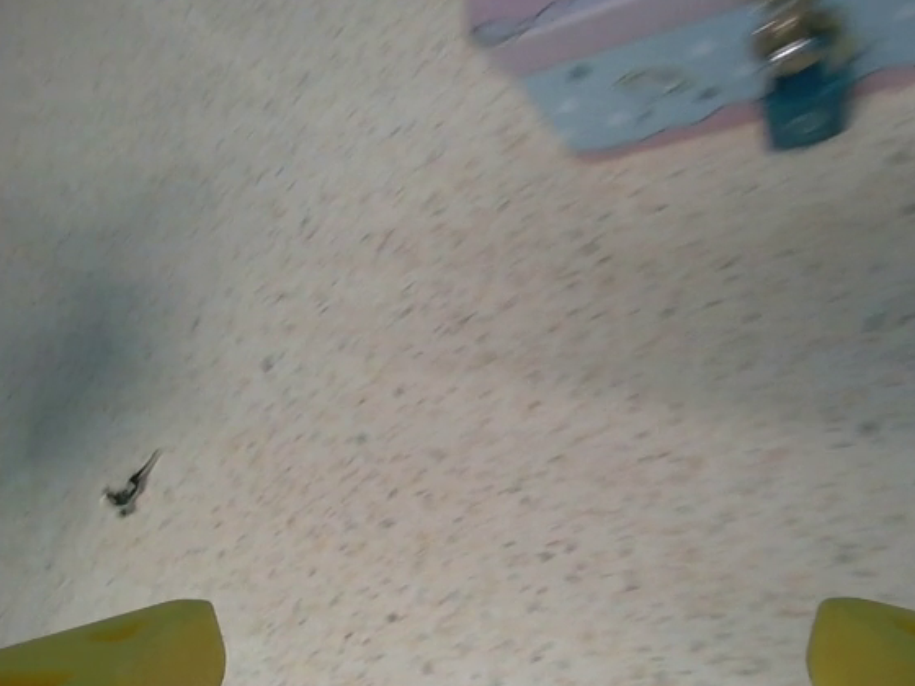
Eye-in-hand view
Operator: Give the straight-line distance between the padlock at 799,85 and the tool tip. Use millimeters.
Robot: 175
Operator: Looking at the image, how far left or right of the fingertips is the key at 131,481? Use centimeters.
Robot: 20.4 to the left
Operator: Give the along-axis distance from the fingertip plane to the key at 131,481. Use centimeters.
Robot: 21.8
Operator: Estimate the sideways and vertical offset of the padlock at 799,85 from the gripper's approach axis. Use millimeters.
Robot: 83 to the right, then 71 up
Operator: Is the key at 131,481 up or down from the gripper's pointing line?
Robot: down
